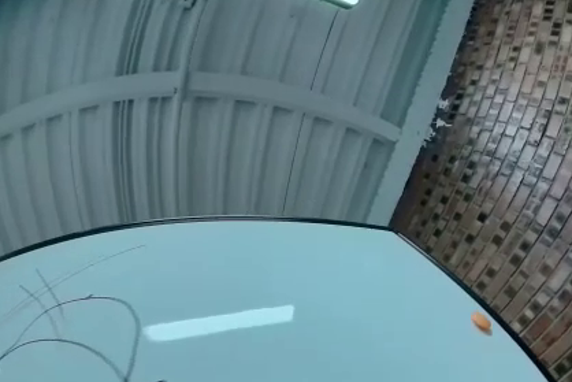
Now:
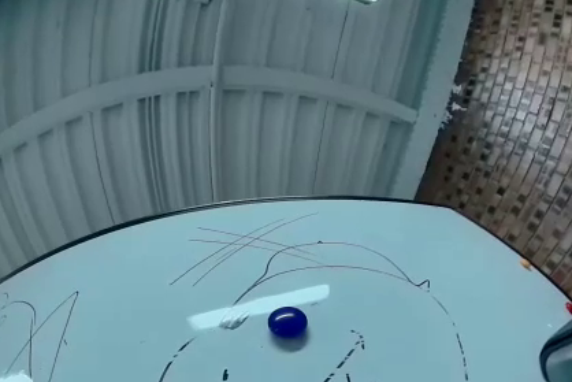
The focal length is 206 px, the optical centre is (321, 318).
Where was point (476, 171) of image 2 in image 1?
[456, 194]
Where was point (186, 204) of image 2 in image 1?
[152, 215]
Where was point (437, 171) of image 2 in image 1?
[414, 194]
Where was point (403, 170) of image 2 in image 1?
[380, 192]
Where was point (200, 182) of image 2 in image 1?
[167, 193]
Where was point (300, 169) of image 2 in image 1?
[271, 185]
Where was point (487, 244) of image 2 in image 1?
[419, 289]
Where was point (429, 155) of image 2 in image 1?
[407, 176]
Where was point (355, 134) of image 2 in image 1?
[332, 152]
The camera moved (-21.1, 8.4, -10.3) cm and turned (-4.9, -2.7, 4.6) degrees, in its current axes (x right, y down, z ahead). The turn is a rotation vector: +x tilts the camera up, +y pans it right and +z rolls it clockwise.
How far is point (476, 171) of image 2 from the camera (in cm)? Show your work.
In image 1: (456, 194)
Lens distortion: too large to triangulate
Depth by eye ≈ 83.1 cm
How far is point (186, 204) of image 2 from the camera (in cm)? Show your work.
In image 1: (152, 215)
Lens distortion: too large to triangulate
Depth by eye ≈ 114.1 cm
